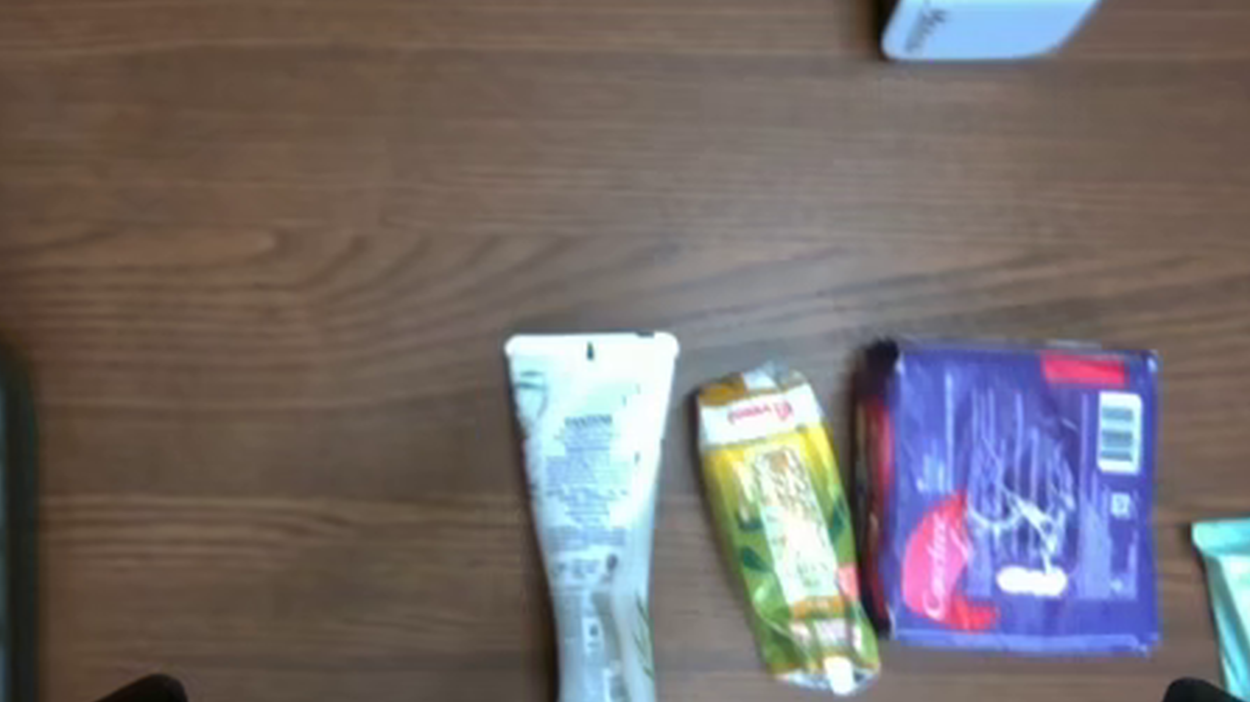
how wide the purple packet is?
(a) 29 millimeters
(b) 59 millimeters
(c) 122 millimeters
(c) 122 millimeters
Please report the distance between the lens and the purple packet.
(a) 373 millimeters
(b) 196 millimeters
(a) 373 millimeters
